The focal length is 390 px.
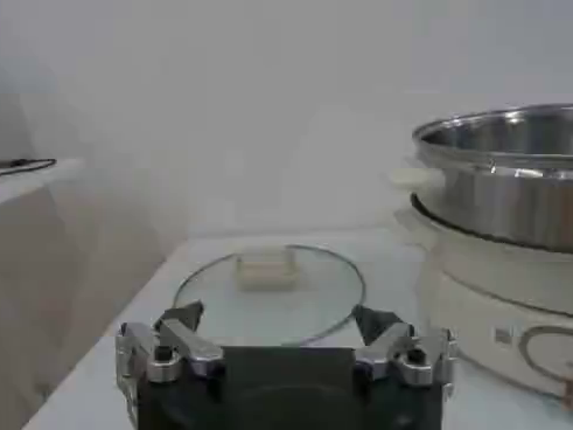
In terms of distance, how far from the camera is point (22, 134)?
0.815m

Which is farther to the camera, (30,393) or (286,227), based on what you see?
(30,393)

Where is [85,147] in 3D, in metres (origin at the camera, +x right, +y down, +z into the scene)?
(-0.436, -0.146, 0.806)

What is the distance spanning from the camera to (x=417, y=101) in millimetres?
685

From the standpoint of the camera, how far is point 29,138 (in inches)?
32.16

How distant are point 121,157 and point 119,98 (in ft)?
0.397

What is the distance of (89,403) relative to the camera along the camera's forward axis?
41.4 cm

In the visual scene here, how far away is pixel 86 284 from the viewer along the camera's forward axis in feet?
3.081

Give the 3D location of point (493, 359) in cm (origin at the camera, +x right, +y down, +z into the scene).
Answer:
(19.5, 13.7, 37.7)

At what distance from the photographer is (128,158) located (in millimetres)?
801

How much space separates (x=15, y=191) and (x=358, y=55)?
0.586 m

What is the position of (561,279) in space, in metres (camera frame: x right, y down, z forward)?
(0.211, 0.050, 0.308)

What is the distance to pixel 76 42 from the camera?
0.730 m

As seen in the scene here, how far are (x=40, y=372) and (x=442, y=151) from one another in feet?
4.084

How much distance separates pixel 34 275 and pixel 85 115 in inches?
18.44

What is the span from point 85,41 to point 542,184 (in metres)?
0.793

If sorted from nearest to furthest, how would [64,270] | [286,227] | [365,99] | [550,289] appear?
[550,289] < [365,99] < [286,227] < [64,270]

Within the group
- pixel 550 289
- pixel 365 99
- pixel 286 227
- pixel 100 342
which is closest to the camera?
pixel 550 289

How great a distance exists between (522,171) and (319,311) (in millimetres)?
313

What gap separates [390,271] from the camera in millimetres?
606

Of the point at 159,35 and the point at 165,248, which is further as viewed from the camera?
the point at 165,248

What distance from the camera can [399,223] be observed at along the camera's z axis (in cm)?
44.0

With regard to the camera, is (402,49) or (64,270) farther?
(64,270)
